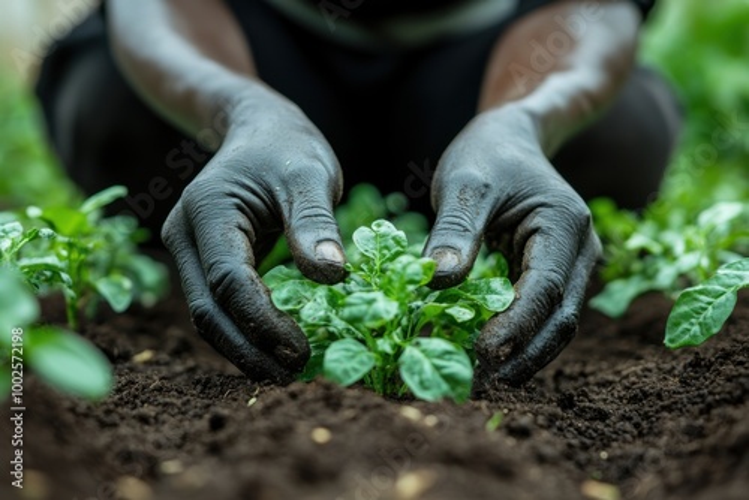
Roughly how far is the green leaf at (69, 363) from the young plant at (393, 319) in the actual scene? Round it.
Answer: 9 inches.
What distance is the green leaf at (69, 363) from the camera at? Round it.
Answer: 25 inches.
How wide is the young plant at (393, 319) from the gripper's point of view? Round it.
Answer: 5 inches.
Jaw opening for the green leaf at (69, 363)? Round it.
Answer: 1 inch.
